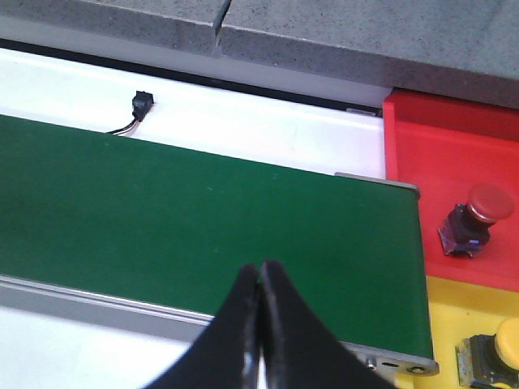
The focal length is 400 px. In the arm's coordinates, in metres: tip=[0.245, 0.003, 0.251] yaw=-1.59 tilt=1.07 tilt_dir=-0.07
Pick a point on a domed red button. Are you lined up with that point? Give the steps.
Domed red button: pixel (492, 204)
Spot straight below the gripper: below the picture
Offset right in the picture ~ 0.214 m
Offset up in the picture ~ 0.163 m
Picture right, in the arm's axes = (cos(yaw), sin(yaw)) = (cos(-1.59), sin(-1.59)) = (-0.019, -1.000)
Picture up, in the arm's axes = (-sin(yaw), cos(yaw)) = (1.000, -0.019)
Move = offset right * picture right + offset up * picture up = 0.214 * (-0.019, -1.000) + 0.163 * (1.000, -0.019) = (0.159, -0.217) m
Goal = tip + move = (0.245, 0.003) + (0.159, -0.217) = (0.404, -0.214) m
Distance to move = sqrt(0.159**2 + (-0.217)**2) = 0.269 m
Lined up (within 0.02 m)? 0.269 >= 0.02, so no
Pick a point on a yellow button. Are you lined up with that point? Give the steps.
Yellow button: pixel (507, 335)
Spot straight below the gripper: below the picture
Offset right in the picture ~ 0.184 m
Offset up in the picture ~ 0.051 m
Picture right, in the arm's axes = (cos(yaw), sin(yaw)) = (cos(-1.59), sin(-1.59)) = (-0.019, -1.000)
Picture up, in the arm's axes = (-sin(yaw), cos(yaw)) = (1.000, -0.019)
Move = offset right * picture right + offset up * picture up = 0.184 * (-0.019, -1.000) + 0.051 * (1.000, -0.019) = (0.048, -0.185) m
Goal = tip + move = (0.245, 0.003) + (0.048, -0.185) = (0.293, -0.182) m
Distance to move = sqrt(0.048**2 + (-0.185)**2) = 0.191 m
Lined up (within 0.02 m)? 0.191 >= 0.02, so no
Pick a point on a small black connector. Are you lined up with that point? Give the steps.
Small black connector: pixel (143, 101)
Spot straight below the gripper: below the picture
Offset right in the picture ~ -0.128 m
Offset up in the picture ~ 0.345 m
Picture right, in the arm's axes = (cos(yaw), sin(yaw)) = (cos(-1.59), sin(-1.59)) = (-0.019, -1.000)
Picture up, in the arm's axes = (-sin(yaw), cos(yaw)) = (1.000, -0.019)
Move = offset right * picture right + offset up * picture up = -0.128 * (-0.019, -1.000) + 0.345 * (1.000, -0.019) = (0.347, 0.121) m
Goal = tip + move = (0.245, 0.003) + (0.347, 0.121) = (0.592, 0.124) m
Distance to move = sqrt(0.347**2 + 0.121**2) = 0.367 m
Lined up (within 0.02 m)? 0.367 >= 0.02, so no
